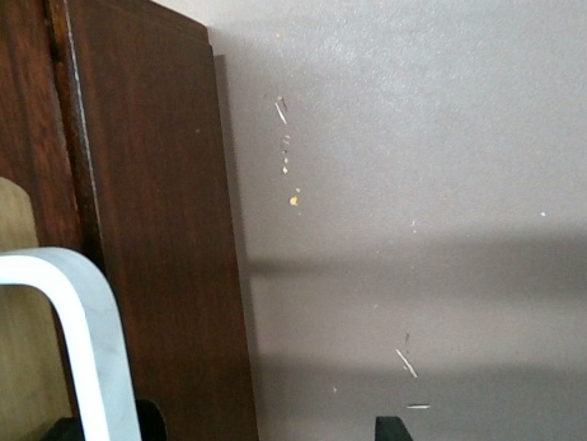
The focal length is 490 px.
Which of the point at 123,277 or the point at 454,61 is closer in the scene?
the point at 123,277

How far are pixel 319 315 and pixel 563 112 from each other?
14.6cm

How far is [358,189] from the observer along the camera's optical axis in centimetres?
24.5

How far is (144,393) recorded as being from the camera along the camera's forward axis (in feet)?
0.581

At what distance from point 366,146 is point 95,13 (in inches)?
5.17

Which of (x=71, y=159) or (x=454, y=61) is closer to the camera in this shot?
(x=71, y=159)

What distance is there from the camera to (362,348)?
0.257 metres

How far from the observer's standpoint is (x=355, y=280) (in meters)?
0.252

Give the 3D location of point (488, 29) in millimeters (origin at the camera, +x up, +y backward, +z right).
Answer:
(81, -218, 83)

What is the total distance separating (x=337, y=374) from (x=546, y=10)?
0.634 feet

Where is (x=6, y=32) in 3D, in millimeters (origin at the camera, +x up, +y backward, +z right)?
(54, -136, -82)

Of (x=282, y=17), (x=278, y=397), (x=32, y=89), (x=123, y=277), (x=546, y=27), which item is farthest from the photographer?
(x=278, y=397)

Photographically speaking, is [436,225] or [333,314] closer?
[436,225]

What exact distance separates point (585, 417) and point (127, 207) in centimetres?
22.1

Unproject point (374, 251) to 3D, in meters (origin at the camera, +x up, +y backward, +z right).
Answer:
(-0.015, -0.248, 0.040)

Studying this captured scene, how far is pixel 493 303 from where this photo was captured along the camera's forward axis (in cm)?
23.3

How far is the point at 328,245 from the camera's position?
254 millimetres

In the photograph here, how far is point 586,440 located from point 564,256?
8.7 cm

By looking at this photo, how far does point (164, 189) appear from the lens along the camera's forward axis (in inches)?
7.91

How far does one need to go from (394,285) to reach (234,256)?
0.084 metres

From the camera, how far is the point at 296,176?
25.4 centimetres

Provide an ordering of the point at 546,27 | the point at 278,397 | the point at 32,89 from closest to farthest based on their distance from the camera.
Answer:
the point at 32,89, the point at 546,27, the point at 278,397

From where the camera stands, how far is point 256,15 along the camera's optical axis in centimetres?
24.9
